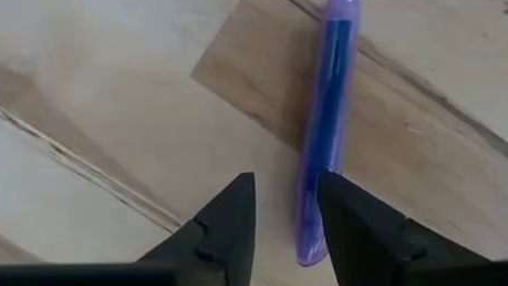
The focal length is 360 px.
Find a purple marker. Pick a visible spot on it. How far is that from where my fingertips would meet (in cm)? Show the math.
Where the fingertips would meet: at (291, 186), depth ~ 10.9 cm
Purple marker: at (323, 131), depth ~ 10.5 cm
Forward = object depth - fingertip depth = 10.5 - 10.9 = -0.4 cm
Right of the fingertips ~ 0.9 cm
Down from the fingertips ~ -1.7 cm
Straight-line distance = sqrt(forward**2 + right**2 + down**2) = sqrt((-0.4)**2 + 0.9**2 + (-1.7)**2) = 2.0 cm
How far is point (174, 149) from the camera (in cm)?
11.1
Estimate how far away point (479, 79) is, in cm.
10.6
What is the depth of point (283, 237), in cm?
12.0
